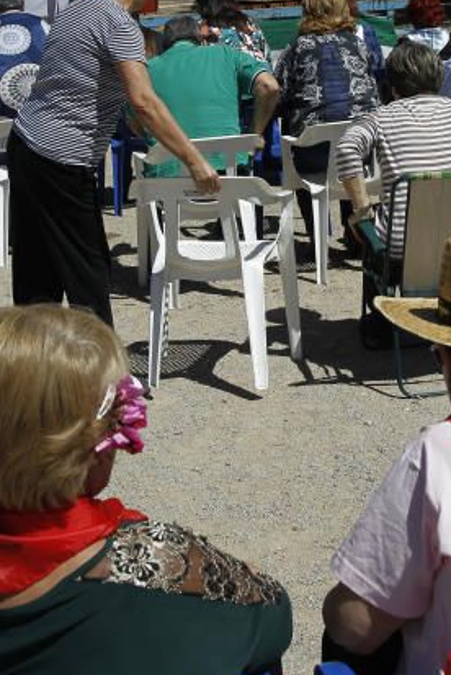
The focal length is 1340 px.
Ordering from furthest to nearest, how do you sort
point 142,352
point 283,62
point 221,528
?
point 283,62 → point 142,352 → point 221,528

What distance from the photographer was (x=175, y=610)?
1.93 metres

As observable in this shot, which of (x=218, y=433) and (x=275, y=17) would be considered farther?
(x=275, y=17)

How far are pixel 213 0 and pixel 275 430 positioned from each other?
348 cm

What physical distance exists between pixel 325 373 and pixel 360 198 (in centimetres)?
74

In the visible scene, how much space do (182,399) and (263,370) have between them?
34cm

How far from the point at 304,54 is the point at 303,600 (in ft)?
12.9

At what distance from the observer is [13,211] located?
512cm

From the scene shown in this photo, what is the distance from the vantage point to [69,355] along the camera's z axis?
1.93m

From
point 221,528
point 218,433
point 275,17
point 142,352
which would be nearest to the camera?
point 221,528

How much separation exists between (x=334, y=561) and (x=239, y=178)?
336cm

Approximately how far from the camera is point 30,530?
1940mm

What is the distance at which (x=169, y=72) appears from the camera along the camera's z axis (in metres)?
6.35

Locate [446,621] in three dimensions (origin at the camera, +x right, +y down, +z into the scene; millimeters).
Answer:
(334, 429, 2006)

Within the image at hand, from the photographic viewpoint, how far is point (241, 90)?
6.68 meters

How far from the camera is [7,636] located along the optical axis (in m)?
1.88

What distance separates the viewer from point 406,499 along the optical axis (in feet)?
6.44

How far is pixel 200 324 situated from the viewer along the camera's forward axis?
6.25 meters

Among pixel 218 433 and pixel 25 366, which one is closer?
pixel 25 366

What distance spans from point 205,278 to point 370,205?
80cm

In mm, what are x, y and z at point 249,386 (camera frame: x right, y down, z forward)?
(96, 198, 5402)

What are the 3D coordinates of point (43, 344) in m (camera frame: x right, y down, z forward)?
(-0.26, 0.01, 1.92)

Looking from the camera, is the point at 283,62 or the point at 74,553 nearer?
the point at 74,553
